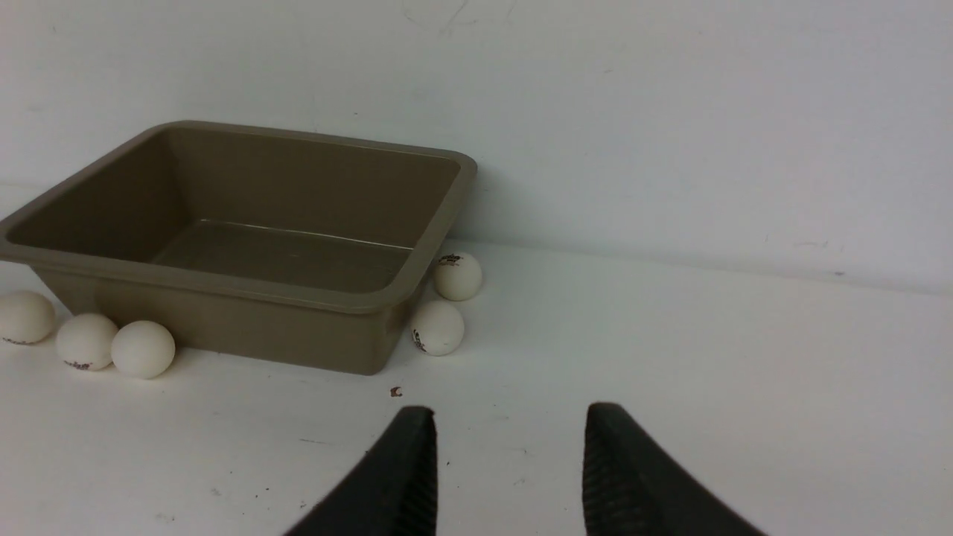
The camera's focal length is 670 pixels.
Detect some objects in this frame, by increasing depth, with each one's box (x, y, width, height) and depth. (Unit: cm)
white ball: [111, 321, 65, 58]; 47.0 cm
white ball: [56, 313, 62, 58]; 48.0 cm
white ball: [410, 301, 55, 55]; 49.5 cm
white ball: [0, 290, 56, 55]; 50.1 cm
white ball: [433, 252, 49, 49]; 55.0 cm
brown plastic bin: [0, 121, 476, 253]; 63.2 cm

